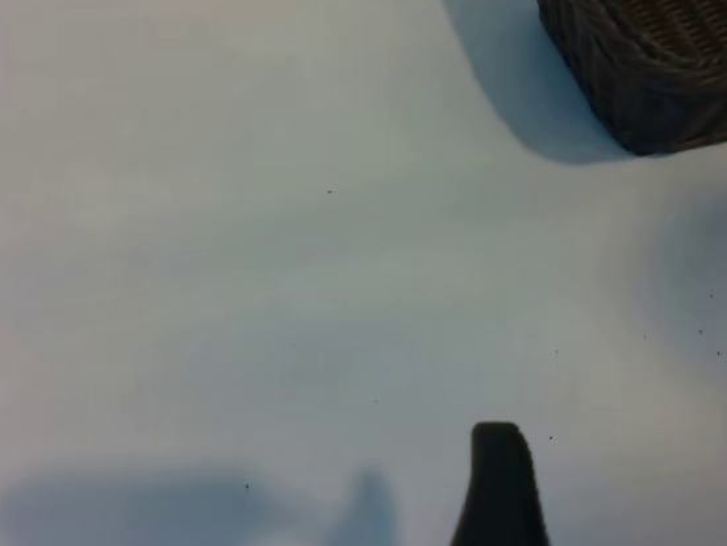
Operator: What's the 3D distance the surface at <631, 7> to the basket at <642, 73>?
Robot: Roughly 143 mm
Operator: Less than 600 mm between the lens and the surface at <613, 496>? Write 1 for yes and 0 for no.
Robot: 1
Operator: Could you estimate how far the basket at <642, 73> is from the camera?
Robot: Roughly 324 mm
